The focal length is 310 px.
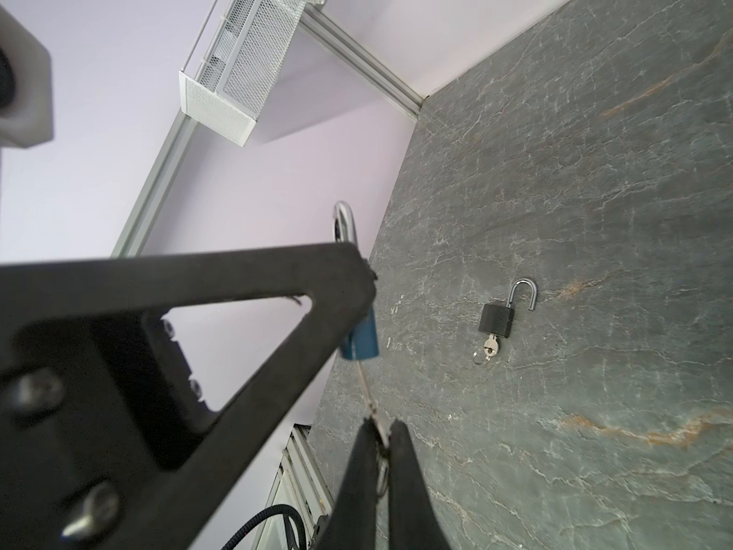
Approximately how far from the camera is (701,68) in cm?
22.8

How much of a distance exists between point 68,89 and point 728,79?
775 mm

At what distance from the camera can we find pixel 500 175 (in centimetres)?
38.4

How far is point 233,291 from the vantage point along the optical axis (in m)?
0.068

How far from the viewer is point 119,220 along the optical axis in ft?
1.681

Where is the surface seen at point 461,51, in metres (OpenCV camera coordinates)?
(0.175, -0.386, 0.549)

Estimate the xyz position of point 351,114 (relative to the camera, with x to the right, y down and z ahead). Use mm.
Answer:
(-31, -329, 664)

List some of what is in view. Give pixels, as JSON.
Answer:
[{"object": "key", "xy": [365, 387]}]

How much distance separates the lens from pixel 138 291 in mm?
63

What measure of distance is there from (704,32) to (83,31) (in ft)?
2.517

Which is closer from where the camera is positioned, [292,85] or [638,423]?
[638,423]

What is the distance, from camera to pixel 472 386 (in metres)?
0.320

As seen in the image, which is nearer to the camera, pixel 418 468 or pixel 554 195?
pixel 418 468

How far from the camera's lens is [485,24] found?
0.484m

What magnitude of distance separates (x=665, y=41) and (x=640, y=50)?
0.064 feet

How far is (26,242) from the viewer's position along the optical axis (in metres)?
0.473

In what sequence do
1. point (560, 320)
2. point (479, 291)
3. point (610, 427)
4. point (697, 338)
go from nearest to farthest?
point (697, 338) → point (610, 427) → point (560, 320) → point (479, 291)

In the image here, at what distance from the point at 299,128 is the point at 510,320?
20.92 inches
